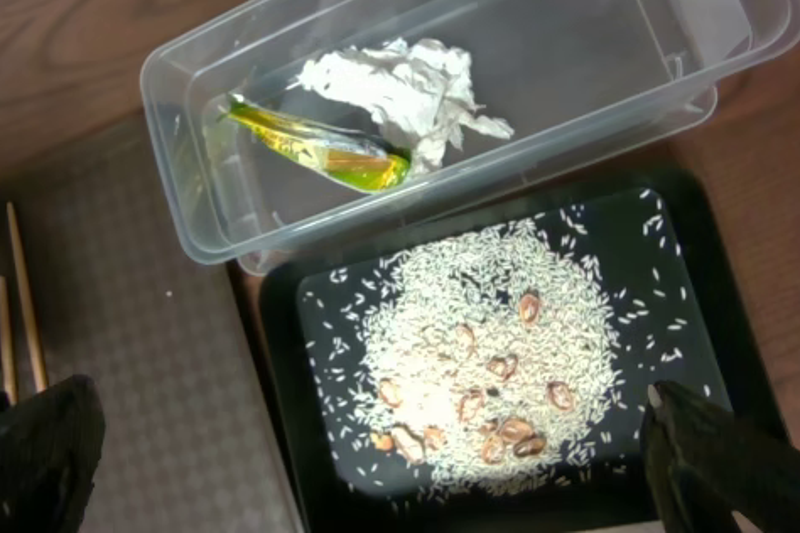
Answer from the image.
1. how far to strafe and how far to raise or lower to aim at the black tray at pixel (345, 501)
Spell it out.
left: one centimetre, down: twenty-five centimetres
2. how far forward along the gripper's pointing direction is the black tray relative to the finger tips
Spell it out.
nineteen centimetres
